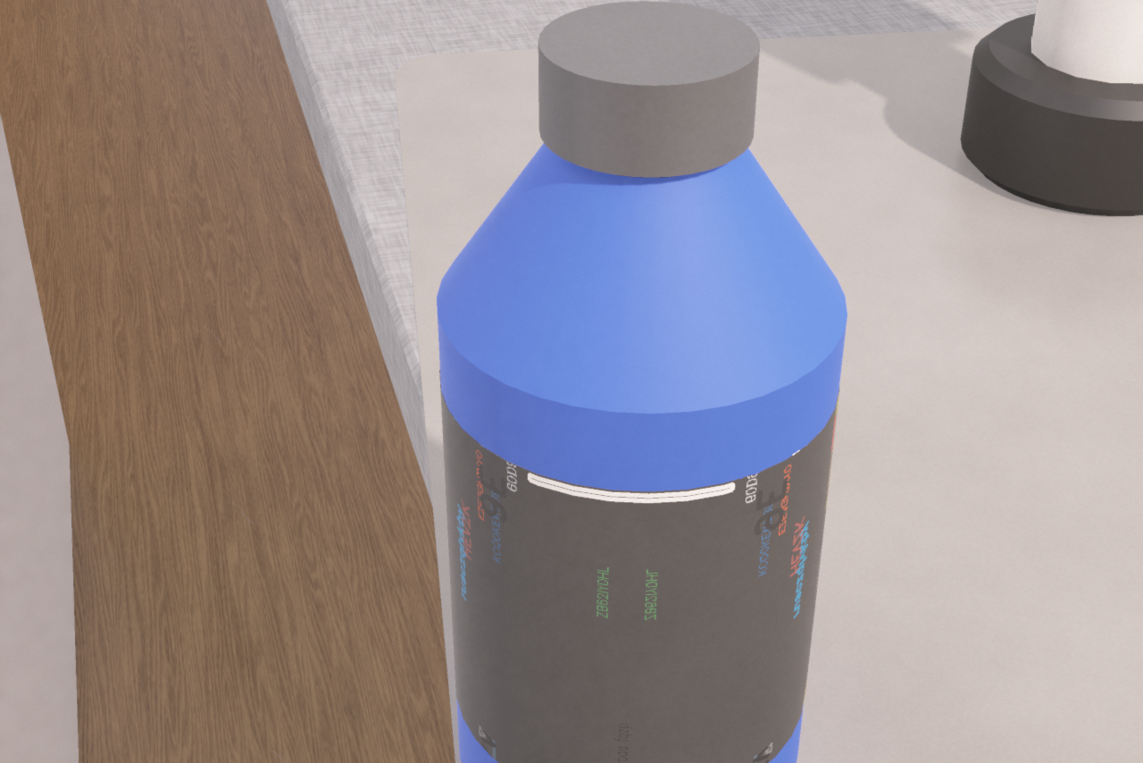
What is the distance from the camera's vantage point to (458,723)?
0.284 m

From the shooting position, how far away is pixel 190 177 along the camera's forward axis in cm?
253.5

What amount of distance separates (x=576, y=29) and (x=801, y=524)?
0.080 metres

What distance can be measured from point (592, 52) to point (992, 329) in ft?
0.722

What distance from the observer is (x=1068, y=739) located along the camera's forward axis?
0.293 meters

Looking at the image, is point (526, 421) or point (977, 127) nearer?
point (526, 421)

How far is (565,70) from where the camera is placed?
0.697 ft

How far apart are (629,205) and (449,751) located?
54.19 inches

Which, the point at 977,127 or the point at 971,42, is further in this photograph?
the point at 971,42

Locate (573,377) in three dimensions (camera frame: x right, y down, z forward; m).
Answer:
(0.000, -0.001, 0.219)

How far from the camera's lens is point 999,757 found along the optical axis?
0.289 meters

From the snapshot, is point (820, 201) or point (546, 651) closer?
point (546, 651)

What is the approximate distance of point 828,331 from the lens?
0.758 ft

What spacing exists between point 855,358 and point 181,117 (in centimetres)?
246.9

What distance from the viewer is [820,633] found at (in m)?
0.316

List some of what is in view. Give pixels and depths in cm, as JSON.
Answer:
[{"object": "bottle", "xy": [638, 415], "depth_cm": 21.8}]

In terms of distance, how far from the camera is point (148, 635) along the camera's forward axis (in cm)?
166.9

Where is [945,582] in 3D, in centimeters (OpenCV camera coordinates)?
(7.5, 4.0, 32.9)
